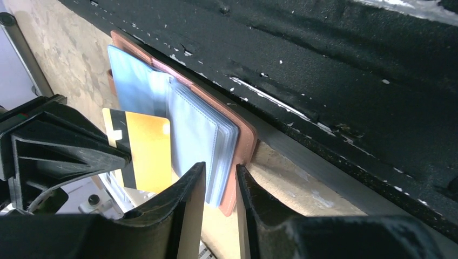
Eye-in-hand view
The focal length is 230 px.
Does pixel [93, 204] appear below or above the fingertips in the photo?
In the photo, pixel [93, 204] is below the fingertips.

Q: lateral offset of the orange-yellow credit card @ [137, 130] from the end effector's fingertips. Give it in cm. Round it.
Roughly 7 cm left.

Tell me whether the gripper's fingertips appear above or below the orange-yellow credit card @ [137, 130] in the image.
In the image, the gripper's fingertips are below the orange-yellow credit card @ [137, 130].

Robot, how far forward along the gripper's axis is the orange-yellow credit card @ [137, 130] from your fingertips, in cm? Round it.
About 4 cm, forward only.

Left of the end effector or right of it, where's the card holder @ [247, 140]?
right

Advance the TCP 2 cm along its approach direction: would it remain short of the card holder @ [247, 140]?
No

